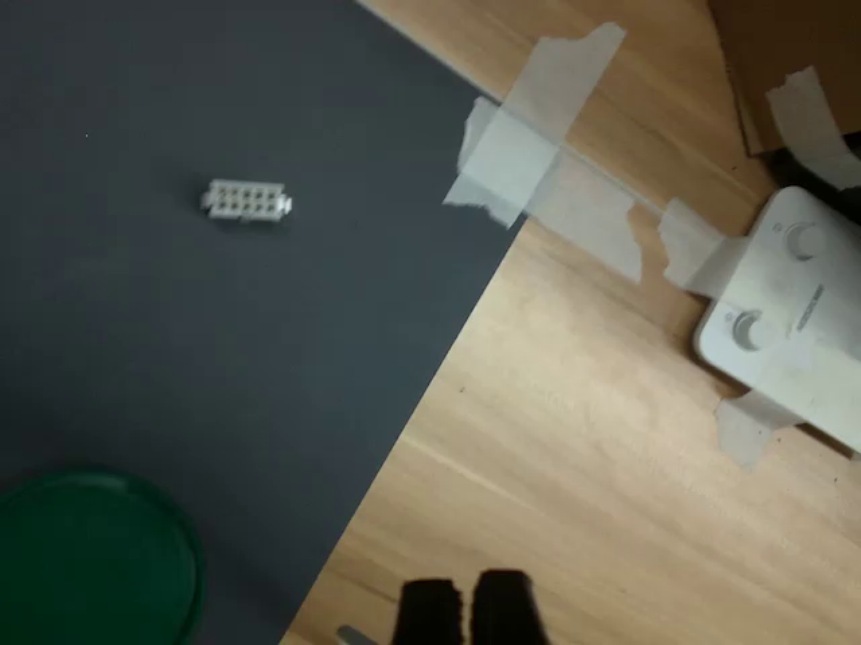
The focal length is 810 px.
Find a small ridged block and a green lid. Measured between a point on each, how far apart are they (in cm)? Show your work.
Small ridged block: pixel (249, 202), depth ~ 28.8 cm
Green lid: pixel (88, 556), depth ~ 30.4 cm
Gap in the image plane ~ 14.3 cm
Depth gap = 30.4 - 28.8 = 1.6 cm
Straight-line distance = sqrt(gap in the image plane**2 + depth gap**2) = sqrt(14.3**2 + 1.6**2) = 14.4 cm
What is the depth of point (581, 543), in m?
0.353
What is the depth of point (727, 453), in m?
0.367
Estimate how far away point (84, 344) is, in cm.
30.1
